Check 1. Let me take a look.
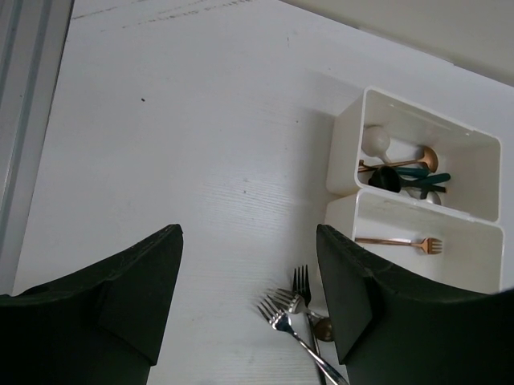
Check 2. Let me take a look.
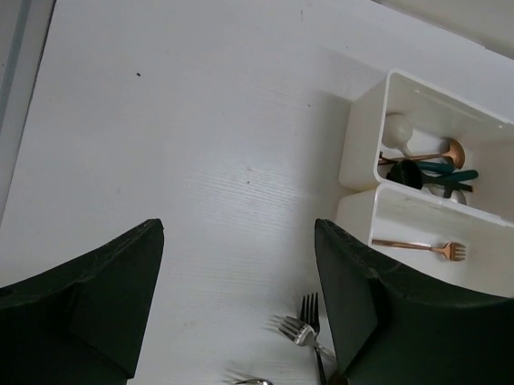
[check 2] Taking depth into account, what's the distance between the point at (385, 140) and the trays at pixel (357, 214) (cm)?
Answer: roughly 15 centimeters
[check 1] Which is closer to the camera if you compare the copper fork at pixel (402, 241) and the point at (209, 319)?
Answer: The point at (209, 319) is closer.
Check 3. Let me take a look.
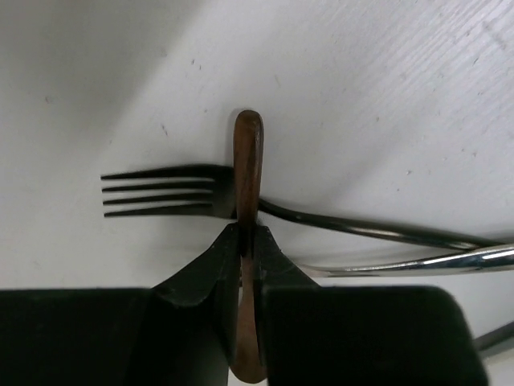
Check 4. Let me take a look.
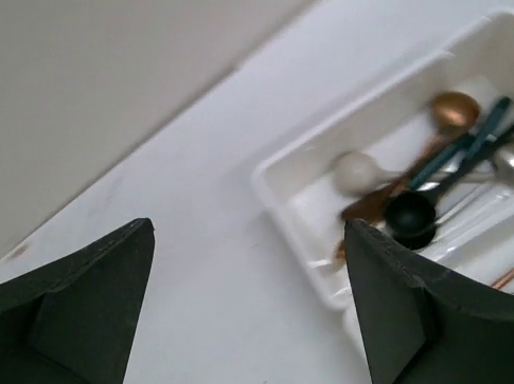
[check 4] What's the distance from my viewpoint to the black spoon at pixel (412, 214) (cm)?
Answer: Maybe 38 centimeters.
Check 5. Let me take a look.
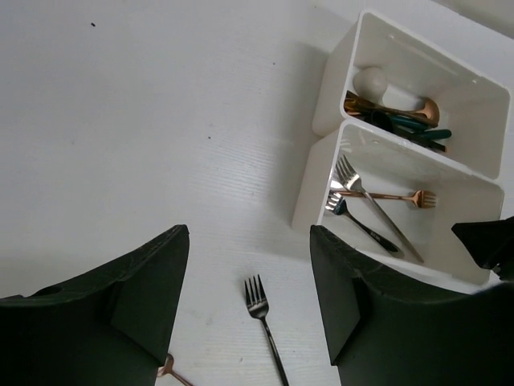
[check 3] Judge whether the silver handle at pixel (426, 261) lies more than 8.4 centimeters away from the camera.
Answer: yes
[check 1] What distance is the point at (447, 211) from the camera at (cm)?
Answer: It's roughly 42 centimeters from the lens.
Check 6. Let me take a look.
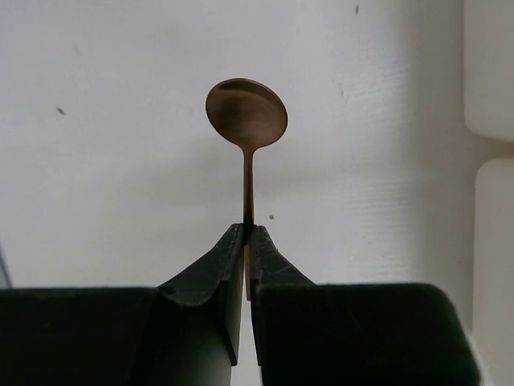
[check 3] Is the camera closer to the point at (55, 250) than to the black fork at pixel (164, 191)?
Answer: no
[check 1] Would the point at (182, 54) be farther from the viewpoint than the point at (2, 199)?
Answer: yes
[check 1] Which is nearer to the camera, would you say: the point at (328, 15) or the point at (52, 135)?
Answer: The point at (52, 135), I think.
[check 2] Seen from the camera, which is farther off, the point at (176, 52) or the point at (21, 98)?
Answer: The point at (176, 52) is more distant.
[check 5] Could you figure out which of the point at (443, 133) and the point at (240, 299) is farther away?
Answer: The point at (443, 133) sits farther back.
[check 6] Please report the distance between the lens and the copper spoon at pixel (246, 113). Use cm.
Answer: About 13 centimeters from the camera.
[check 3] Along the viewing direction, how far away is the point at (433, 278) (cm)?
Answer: I'd say 16 centimeters.
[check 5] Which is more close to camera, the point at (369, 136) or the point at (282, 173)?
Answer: I'd say the point at (369, 136).
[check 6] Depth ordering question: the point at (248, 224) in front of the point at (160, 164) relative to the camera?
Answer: yes
